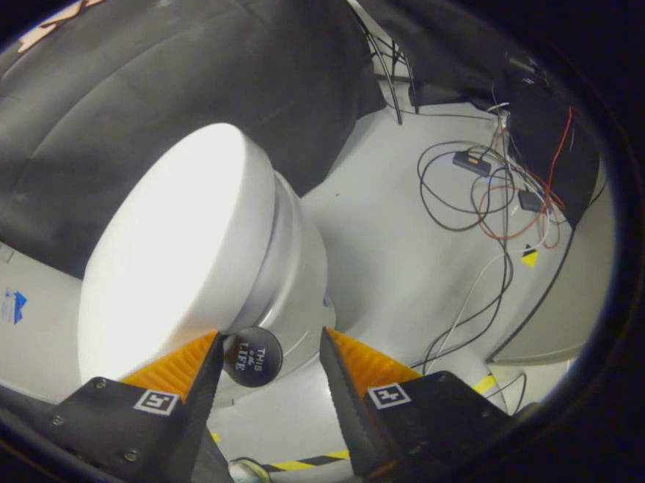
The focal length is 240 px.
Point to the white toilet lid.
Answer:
(169,243)

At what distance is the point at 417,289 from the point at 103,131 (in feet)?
2.606

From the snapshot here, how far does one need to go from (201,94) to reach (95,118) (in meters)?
0.273

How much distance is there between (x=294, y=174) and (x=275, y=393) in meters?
0.669

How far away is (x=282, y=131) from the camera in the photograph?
0.591 meters

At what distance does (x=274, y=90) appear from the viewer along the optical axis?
1.610 feet

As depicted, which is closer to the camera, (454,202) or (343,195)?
(454,202)

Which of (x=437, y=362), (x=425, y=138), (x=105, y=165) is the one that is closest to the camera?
(x=437, y=362)

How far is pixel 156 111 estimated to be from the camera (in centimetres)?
37.6

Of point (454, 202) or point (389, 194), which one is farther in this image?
point (389, 194)

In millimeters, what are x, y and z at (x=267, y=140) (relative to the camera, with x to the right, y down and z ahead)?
(-136, -316, 587)

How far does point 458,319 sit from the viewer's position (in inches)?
14.08

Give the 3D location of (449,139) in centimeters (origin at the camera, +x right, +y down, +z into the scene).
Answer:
(40.0, -34.0, 58.8)

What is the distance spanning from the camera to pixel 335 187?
67.9 centimetres

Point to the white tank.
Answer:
[7, 309]

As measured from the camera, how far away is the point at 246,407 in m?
0.373

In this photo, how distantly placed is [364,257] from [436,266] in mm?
161

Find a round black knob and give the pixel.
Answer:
(252,356)

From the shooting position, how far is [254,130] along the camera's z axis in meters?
0.546

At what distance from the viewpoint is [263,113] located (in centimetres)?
52.6

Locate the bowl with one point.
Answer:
(301, 280)
